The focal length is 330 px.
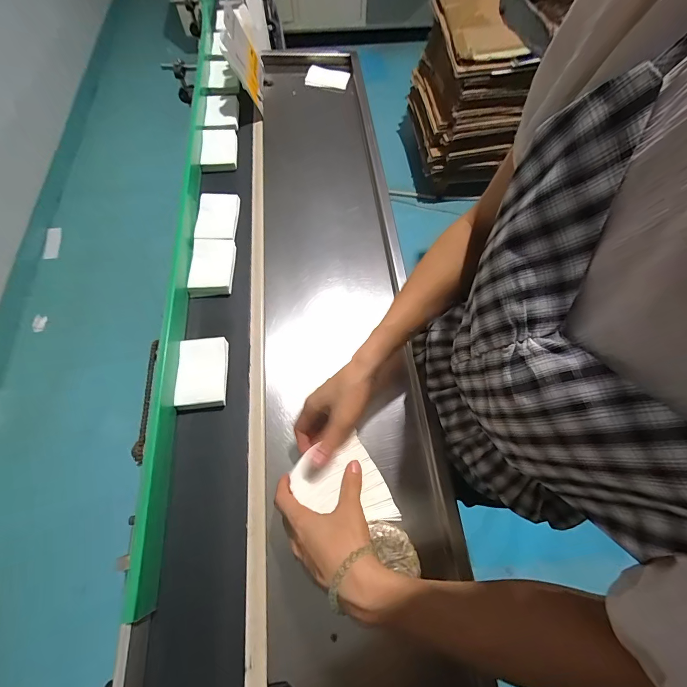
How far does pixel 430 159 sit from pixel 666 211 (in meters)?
1.83

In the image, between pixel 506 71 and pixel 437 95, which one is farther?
pixel 437 95

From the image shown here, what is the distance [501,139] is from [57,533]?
2889 millimetres

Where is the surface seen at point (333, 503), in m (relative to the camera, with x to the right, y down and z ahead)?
(-0.011, 0.185, 0.386)

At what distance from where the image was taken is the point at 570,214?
20.9 centimetres

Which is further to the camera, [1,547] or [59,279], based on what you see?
[59,279]

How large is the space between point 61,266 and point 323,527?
87.97 inches

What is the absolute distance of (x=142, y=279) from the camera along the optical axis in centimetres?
214.8

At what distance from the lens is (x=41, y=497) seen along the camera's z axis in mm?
1670

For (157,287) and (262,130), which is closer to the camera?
(262,130)

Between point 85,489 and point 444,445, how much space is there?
7.046ft

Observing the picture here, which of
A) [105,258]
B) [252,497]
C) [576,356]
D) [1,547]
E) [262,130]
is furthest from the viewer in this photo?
[105,258]

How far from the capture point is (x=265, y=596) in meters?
0.41

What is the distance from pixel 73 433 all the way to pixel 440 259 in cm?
238.9

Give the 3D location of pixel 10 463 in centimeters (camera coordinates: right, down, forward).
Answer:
(-171.1, 62.0, 169.9)

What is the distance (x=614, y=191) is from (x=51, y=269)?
2.37 meters

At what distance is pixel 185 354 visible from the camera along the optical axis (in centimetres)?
50.8

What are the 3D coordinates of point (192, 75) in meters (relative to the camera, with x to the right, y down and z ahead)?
(-0.381, -0.678, 0.835)

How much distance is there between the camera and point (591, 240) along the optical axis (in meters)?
0.20

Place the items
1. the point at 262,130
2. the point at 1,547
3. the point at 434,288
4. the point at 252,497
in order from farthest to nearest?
the point at 1,547
the point at 262,130
the point at 252,497
the point at 434,288

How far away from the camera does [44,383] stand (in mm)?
1809

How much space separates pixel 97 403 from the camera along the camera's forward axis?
6.418 ft

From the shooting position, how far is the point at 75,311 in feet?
6.24
